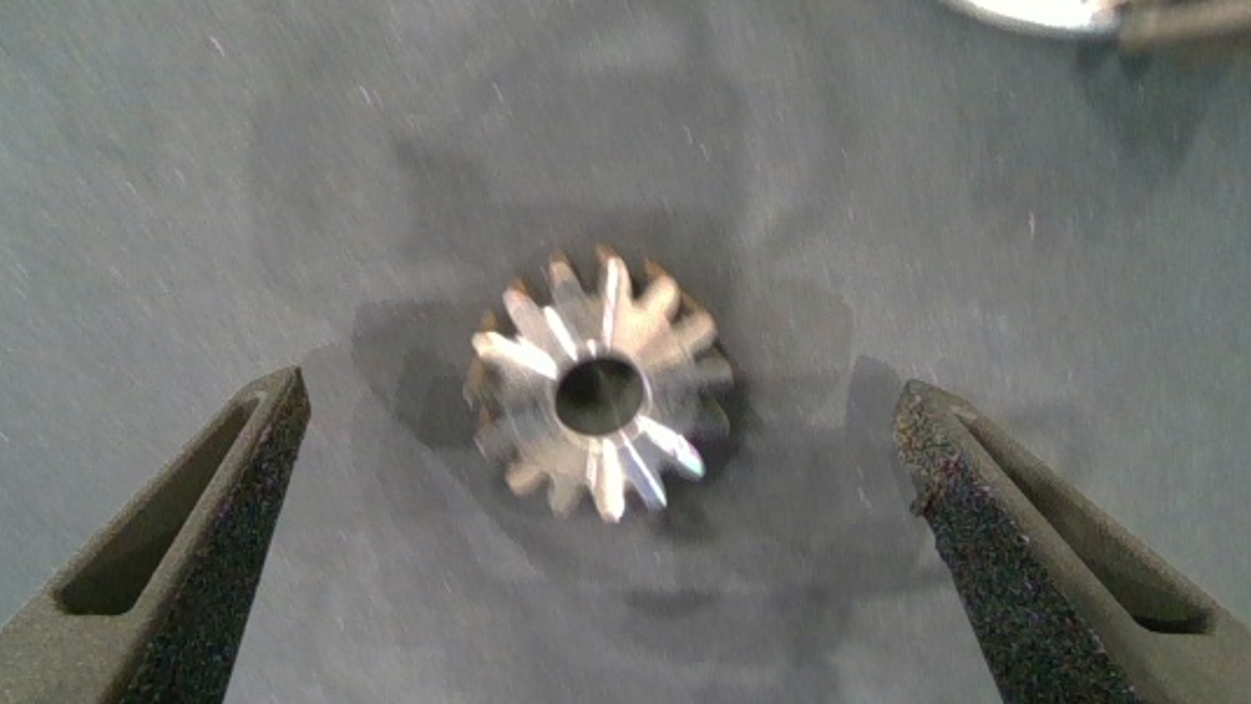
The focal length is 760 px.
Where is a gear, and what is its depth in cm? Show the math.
Position in the image: (592, 384)
Opposite edges: (508, 479), (685, 302)
Size in the image = √((685 − 508)² + (479 − 302)²) = 250 px
Actual size ≈ 4.2 cm
Depth = focal length × actual size ÷ size in the image = 760 × 4.2 ÷ 250 = 12.8 cm
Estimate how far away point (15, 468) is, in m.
0.153
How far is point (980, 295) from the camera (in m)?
0.144
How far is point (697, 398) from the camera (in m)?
0.125
